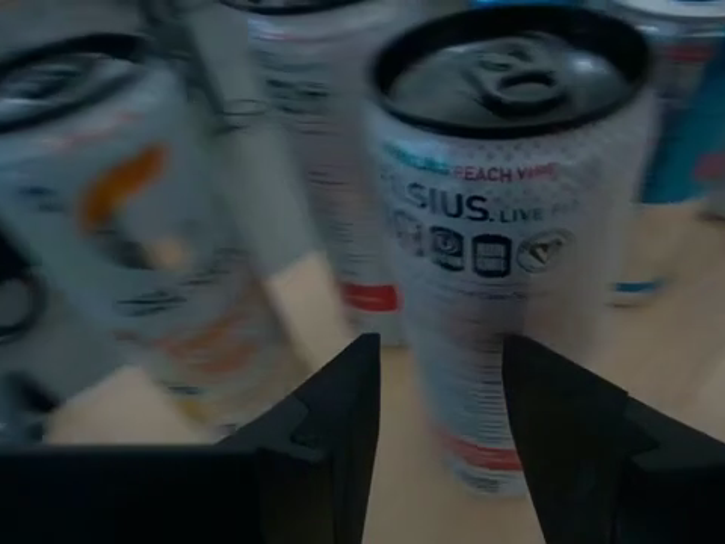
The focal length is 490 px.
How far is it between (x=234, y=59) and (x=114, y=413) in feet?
10.659

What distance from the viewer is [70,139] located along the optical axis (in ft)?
0.371

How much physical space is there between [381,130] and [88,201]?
7.5 centimetres

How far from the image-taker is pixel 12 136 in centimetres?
11.0

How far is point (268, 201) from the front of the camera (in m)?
2.033

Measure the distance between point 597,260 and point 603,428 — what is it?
4.5 cm

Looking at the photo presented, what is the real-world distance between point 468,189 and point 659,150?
12.4 centimetres

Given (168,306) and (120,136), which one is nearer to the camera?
(120,136)

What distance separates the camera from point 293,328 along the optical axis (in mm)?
261

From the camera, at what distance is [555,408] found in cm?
7.5

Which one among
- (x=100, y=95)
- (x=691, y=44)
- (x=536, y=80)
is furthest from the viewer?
(x=691, y=44)

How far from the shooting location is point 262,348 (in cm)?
18.1

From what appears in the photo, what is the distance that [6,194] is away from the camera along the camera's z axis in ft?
0.387

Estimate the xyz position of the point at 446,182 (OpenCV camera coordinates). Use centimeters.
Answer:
(1.5, -1.6, 8.6)

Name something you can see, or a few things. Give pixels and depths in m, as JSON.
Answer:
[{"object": "white can", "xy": [503, 227], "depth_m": 0.088}]

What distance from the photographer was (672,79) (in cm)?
14.9

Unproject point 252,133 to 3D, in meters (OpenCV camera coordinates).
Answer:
(-0.531, -0.679, 2.467)

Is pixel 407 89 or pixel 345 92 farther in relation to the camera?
pixel 345 92
